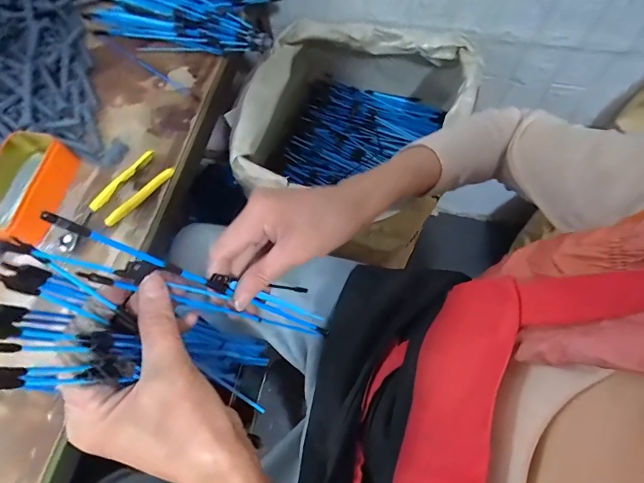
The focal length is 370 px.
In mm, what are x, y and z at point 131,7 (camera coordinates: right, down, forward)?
(-292, -357, 565)

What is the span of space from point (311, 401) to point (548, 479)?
317 mm

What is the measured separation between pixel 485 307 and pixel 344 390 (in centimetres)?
27.2

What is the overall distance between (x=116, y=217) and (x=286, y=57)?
0.36 meters

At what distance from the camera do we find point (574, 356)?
0.658 feet

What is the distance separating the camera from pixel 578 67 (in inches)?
25.76

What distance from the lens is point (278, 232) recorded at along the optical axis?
0.28 metres

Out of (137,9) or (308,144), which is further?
(308,144)

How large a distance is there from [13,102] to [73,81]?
84 millimetres

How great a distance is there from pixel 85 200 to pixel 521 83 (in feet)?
2.52

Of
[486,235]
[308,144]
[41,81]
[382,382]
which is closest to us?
[382,382]

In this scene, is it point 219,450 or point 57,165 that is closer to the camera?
point 219,450

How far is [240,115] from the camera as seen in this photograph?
1.898 ft

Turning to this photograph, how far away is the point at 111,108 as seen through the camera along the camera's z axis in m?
0.55

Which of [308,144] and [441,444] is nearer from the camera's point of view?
[441,444]

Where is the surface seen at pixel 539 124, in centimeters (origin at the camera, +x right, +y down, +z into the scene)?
(22.2, -11.9, 37.6)

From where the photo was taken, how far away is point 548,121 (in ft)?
1.23

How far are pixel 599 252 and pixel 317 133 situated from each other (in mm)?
565

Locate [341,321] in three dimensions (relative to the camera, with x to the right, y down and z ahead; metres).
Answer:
(0.026, 0.105, 0.485)

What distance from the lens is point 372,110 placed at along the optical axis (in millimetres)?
733

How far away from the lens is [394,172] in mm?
316

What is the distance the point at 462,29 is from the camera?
64.9 centimetres

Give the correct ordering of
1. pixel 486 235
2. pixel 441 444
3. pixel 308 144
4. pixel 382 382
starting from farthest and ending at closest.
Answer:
pixel 486 235 → pixel 308 144 → pixel 382 382 → pixel 441 444
